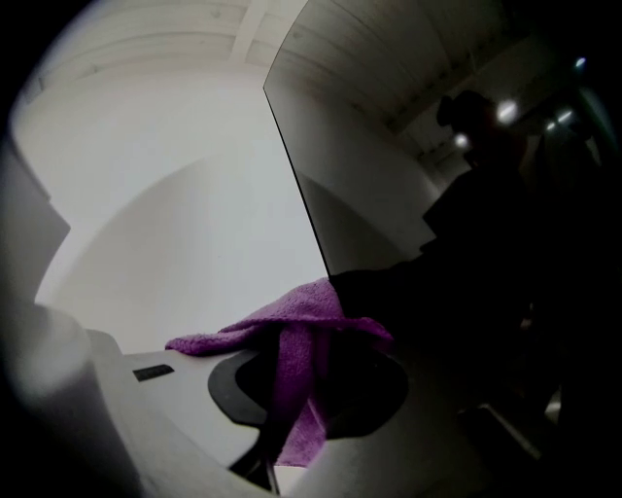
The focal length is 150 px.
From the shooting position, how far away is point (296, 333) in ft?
0.254

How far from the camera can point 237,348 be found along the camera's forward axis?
71 millimetres

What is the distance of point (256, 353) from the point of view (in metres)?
0.064

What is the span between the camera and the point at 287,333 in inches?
3.07

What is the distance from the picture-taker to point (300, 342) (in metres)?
0.075
